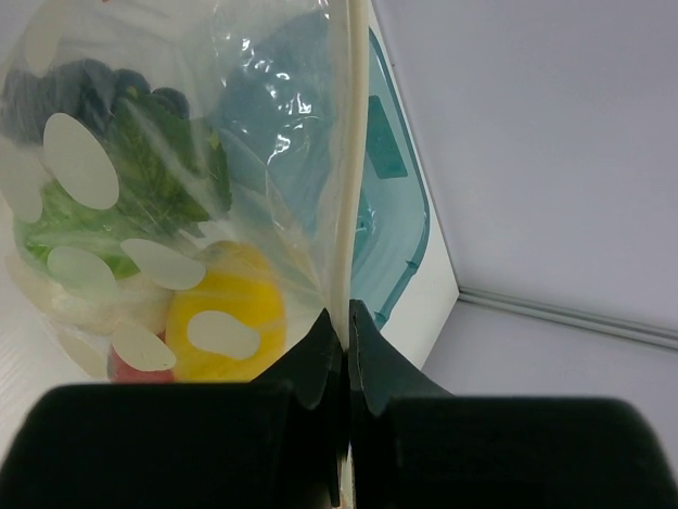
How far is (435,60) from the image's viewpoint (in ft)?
2.059

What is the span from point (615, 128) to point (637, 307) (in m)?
0.384

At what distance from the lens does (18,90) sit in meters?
0.290

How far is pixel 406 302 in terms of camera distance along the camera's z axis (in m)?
0.789

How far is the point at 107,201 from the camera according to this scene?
0.272 metres

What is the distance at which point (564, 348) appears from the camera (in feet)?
2.761

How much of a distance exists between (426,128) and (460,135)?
0.060m

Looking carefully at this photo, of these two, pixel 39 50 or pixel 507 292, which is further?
pixel 507 292

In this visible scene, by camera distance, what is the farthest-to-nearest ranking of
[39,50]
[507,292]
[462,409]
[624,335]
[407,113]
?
[507,292] > [624,335] > [407,113] > [39,50] > [462,409]

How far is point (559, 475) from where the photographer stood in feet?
0.097

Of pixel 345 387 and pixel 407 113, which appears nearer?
pixel 345 387

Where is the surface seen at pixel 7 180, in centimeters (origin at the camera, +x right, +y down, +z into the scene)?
(-22.5, -5.0, 28.6)

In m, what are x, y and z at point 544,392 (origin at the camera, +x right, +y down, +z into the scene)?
(0.392, 0.263, 0.798)

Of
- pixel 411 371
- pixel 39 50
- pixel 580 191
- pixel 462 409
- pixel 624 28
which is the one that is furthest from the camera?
pixel 580 191

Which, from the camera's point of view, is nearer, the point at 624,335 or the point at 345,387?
the point at 345,387

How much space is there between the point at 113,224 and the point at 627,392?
856 mm

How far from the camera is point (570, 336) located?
85.4 cm

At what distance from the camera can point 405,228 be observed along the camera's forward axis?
640 millimetres

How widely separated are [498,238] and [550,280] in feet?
0.452

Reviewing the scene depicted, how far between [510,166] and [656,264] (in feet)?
0.937

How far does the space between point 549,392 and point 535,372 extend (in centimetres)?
4.6

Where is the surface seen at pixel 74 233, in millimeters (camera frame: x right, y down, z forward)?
(-173, -13, 276)

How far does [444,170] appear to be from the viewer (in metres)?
0.779
